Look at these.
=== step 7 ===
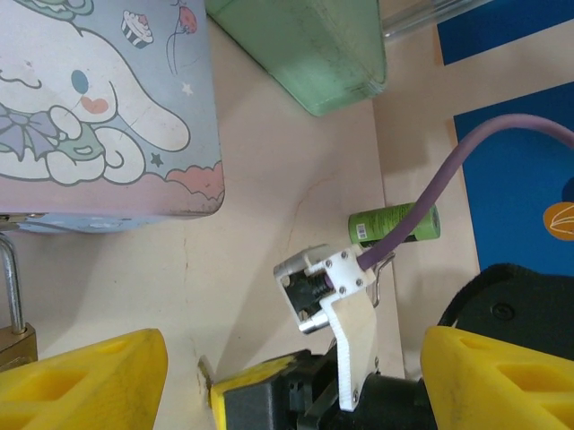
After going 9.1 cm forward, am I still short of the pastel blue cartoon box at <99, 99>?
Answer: No
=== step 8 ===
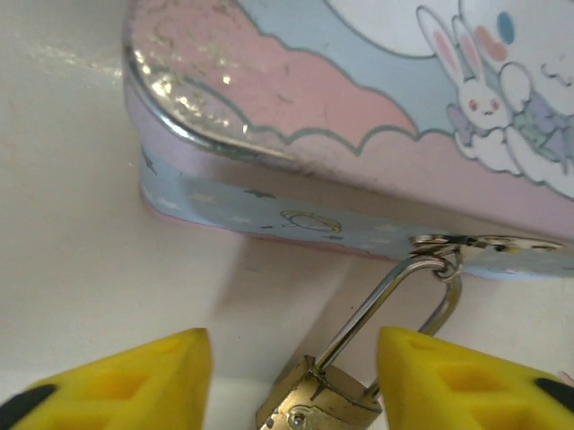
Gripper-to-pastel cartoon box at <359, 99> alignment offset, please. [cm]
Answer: 1.0 right; 6.4 up
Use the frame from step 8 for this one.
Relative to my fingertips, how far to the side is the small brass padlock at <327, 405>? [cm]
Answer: 1.0 right
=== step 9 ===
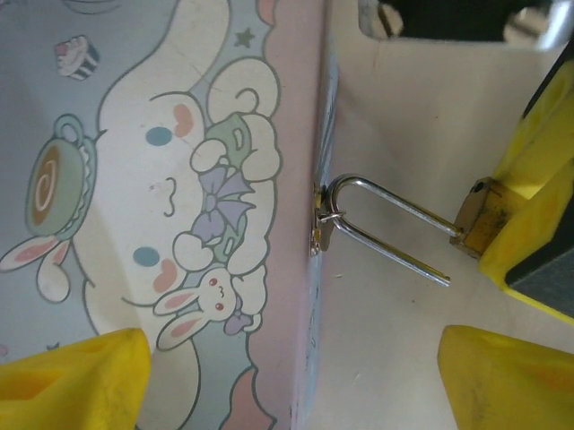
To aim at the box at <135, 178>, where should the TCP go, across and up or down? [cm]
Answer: 4.3 left; 3.9 up
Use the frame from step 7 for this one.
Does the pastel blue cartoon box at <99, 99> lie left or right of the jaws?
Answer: left
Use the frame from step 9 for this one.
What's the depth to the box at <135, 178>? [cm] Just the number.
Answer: 9.4
